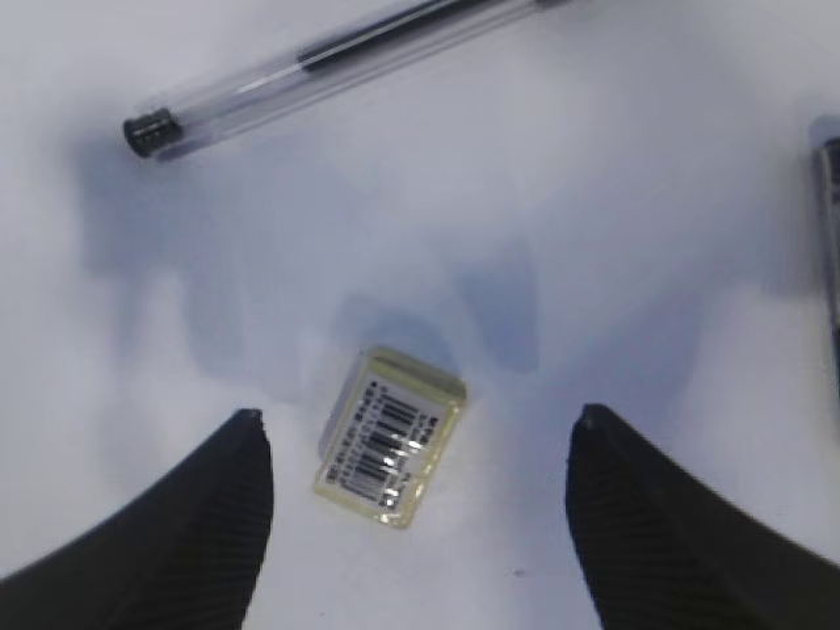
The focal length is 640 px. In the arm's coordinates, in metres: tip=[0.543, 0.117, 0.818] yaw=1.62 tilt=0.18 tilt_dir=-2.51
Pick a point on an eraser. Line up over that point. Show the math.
Eraser: at (389, 436)
Where the gripper would land: (419, 409)
Error right in the picture ≈ -0.005 m
Error up in the picture ≈ -0.006 m
Picture right, in the arm's axes = (cos(yaw), sin(yaw)) = (cos(1.62), sin(1.62)) = (-0.049, 0.999)
Picture up, in the arm's axes = (-sin(yaw), cos(yaw)) = (-0.999, -0.049)
Move = error right × picture right + error up × picture up = -0.005 × (-0.049, 0.999) + (-0.006) × (-0.999, -0.049) = (0.006, -0.005) m
Goal = tip + move = (0.543, 0.117) + (0.006, -0.005) = (0.549, 0.112) m
Distance to move = √(0.006² + (-0.005)²) = 0.008 m
Lined up to begin with (within 0.02 m)? 0.008 < 0.02, so yes
